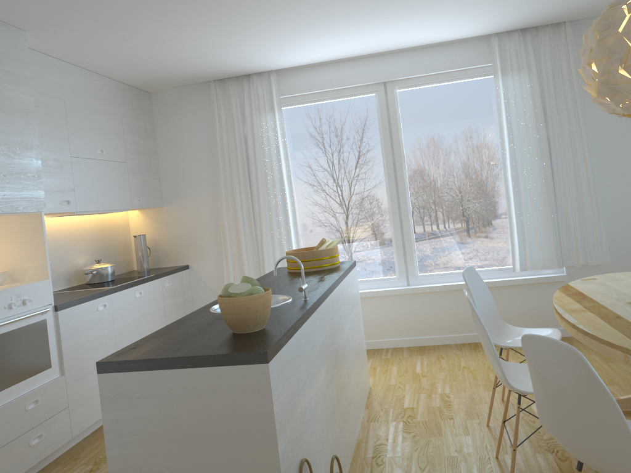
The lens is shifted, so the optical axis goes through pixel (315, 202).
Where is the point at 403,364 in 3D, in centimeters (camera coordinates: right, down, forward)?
(73, 134, 450)

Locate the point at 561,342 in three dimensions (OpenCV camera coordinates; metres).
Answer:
(0.74, 0.42, 1.63)

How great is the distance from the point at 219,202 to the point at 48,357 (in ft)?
7.44

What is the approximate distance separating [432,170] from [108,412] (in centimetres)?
382

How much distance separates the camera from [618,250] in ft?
15.4

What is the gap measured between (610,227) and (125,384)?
4.30m

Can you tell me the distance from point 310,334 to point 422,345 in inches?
116

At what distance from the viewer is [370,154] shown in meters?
5.16

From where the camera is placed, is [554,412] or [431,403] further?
[431,403]

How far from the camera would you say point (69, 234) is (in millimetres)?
4582

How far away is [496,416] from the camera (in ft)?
10.8

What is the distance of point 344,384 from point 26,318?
1.88 meters

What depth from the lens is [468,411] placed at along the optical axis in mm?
3406

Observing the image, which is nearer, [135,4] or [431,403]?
[135,4]

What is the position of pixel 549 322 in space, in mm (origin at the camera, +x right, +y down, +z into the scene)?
(2055, 1058, 4792)

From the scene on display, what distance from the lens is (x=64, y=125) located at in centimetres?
406

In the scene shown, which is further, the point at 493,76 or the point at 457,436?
the point at 493,76

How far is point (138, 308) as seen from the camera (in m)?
4.41

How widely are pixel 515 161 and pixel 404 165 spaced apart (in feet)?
3.19

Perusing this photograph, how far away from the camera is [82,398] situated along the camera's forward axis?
3.59 metres

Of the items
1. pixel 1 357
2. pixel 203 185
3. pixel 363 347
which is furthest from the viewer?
pixel 203 185

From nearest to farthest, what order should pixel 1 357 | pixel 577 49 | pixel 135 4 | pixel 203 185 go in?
pixel 1 357 → pixel 135 4 → pixel 577 49 → pixel 203 185

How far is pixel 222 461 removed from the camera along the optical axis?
5.75ft
